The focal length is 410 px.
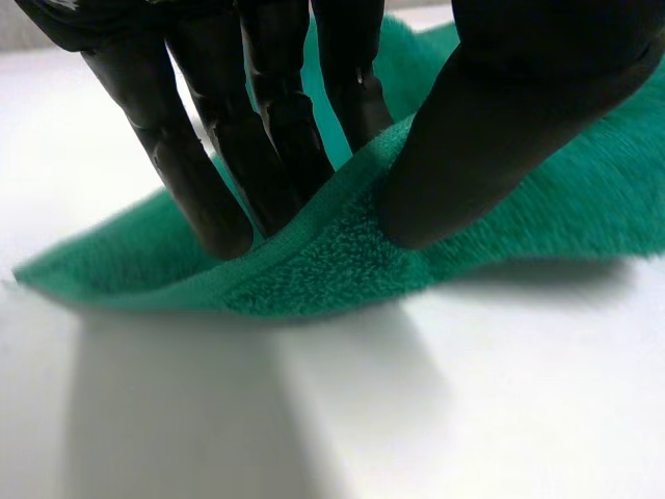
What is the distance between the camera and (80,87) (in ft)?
1.256

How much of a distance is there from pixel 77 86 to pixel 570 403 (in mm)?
463

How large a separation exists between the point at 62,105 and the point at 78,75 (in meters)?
0.105

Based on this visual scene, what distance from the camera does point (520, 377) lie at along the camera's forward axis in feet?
0.548

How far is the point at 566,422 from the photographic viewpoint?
15.6 cm

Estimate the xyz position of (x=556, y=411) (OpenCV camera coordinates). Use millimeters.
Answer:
(88, 62, 159)

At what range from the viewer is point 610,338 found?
18.6cm

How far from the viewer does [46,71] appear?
43.8 cm

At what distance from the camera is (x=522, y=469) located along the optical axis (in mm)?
143

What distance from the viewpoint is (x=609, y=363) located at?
17.7 centimetres

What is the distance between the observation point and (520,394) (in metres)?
0.162

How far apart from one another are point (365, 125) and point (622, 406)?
0.500ft

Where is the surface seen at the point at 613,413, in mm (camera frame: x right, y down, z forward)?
(112, 64, 162)

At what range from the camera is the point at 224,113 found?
123mm

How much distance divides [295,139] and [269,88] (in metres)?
0.019

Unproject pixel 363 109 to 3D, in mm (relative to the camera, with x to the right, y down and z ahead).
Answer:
(11, -51, 146)
